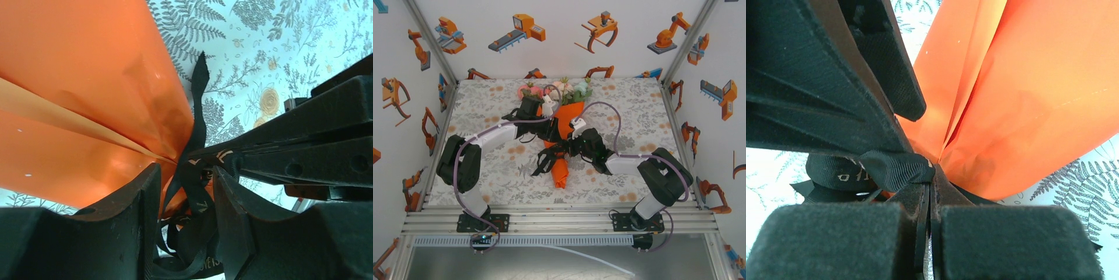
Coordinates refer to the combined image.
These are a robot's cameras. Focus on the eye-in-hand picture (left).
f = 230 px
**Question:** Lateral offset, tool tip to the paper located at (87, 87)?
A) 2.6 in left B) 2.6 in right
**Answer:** A)

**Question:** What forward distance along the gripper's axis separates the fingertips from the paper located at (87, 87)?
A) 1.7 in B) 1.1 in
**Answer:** A)

